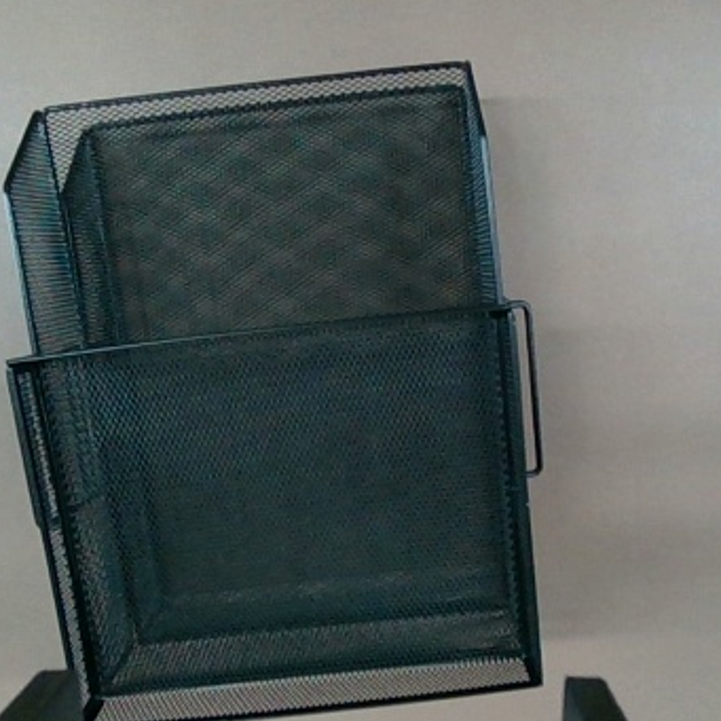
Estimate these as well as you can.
From the image, the width of the basket seen at (239, 531) is estimated at 253 mm.
The maximum extent of the basket seen at (239, 531) is roughly 373 mm.
The camera is separated from the basket seen at (239, 531) by 564 mm.
